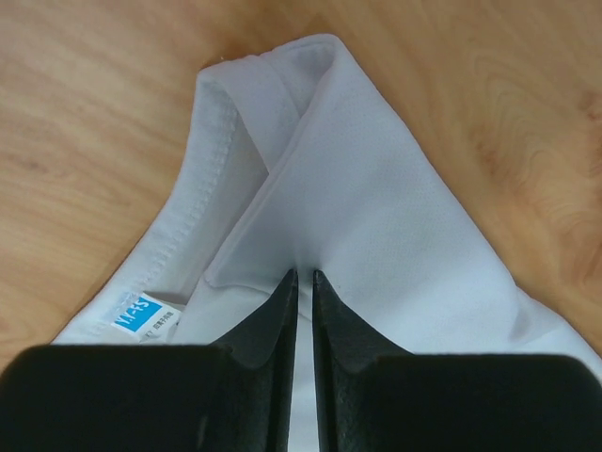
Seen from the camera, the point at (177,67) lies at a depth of 10.1 centimeters.
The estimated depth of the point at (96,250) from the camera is 12.8 centimeters.
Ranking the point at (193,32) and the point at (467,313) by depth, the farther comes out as the point at (467,313).
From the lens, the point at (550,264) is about 18.5 centimeters away.
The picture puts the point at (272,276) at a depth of 14.8 centimeters.
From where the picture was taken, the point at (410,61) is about 11.3 centimeters away.
